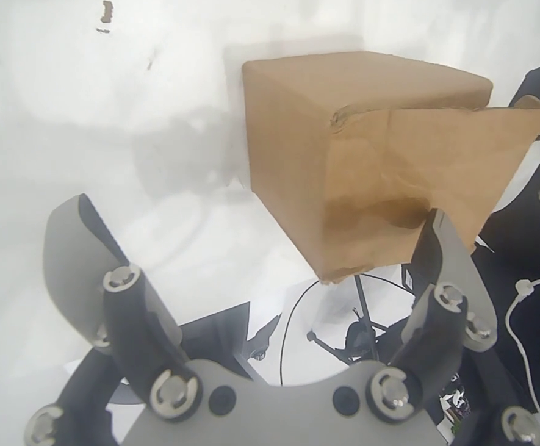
Which has more distance from the camera: the point at [309, 236] or the point at [309, 111]?
A) the point at [309, 236]
B) the point at [309, 111]
A

Depth of the point at [226, 149] from the viewer?
A) 35.4 cm
B) 16.4 cm
B

In this picture, how far from the camera is the point at [55, 23]?
A) 6.1 cm
B) 10.2 cm
B

Please verify whether the lens is less than 7.4 cm from the point at [133, 243].
A) Yes
B) No
B

